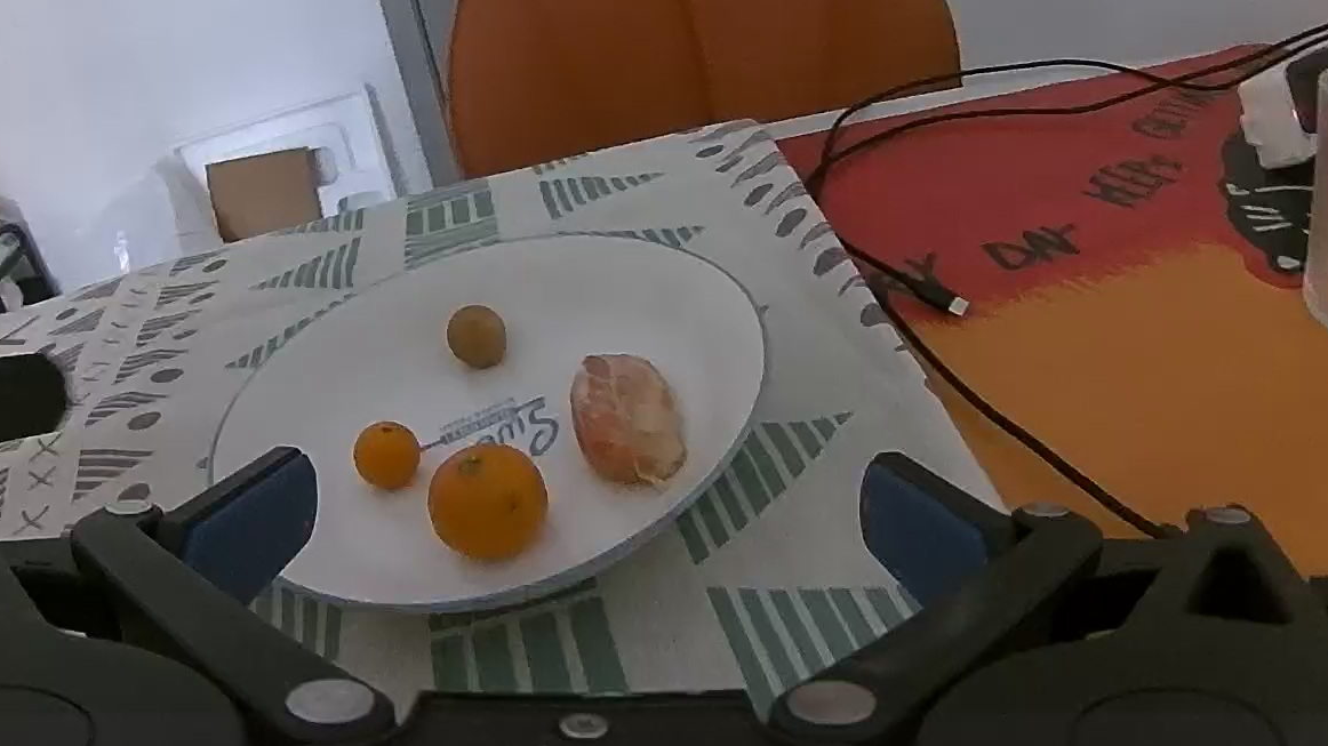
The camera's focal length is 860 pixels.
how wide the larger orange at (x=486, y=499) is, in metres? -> 0.038
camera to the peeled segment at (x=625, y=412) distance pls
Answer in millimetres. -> 297
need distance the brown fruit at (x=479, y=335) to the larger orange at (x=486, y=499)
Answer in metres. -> 0.114
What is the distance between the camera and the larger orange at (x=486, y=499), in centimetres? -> 25.7
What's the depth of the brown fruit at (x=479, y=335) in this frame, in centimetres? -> 36.2
